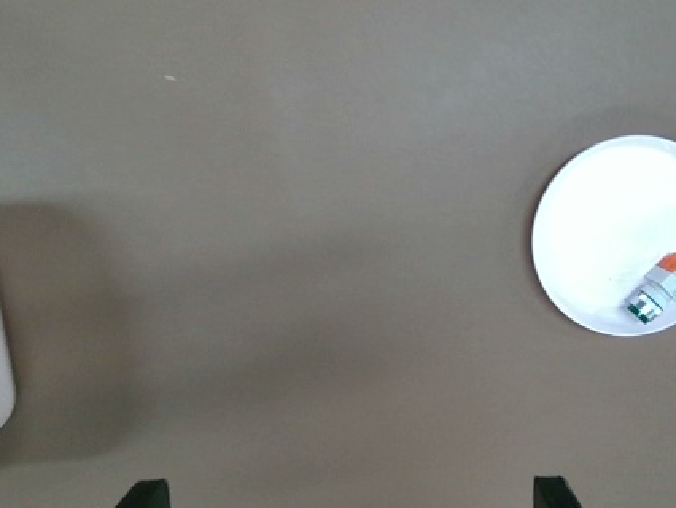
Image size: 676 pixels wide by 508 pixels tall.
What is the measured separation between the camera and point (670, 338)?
0.566m

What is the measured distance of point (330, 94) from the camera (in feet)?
1.838

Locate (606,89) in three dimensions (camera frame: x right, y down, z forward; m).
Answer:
(0.243, -0.148, 0.536)

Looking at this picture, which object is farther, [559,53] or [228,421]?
[228,421]

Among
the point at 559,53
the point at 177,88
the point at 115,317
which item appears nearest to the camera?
the point at 559,53

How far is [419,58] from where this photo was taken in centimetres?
54.8

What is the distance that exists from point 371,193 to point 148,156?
0.207 meters

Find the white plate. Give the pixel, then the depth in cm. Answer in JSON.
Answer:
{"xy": [613, 209], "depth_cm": 54.8}

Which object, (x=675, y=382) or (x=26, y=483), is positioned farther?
(x=26, y=483)

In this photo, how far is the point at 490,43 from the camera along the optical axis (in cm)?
54.0

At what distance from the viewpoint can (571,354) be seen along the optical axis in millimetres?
578

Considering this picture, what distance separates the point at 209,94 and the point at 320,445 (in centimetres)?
35.1

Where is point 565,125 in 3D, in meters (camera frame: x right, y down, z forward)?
(0.207, -0.117, 0.545)

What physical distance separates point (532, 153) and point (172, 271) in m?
0.354

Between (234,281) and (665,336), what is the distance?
16.47 inches

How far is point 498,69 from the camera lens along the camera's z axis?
54.3 centimetres

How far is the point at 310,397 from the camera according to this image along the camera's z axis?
608mm

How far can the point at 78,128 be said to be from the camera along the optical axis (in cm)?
58.6
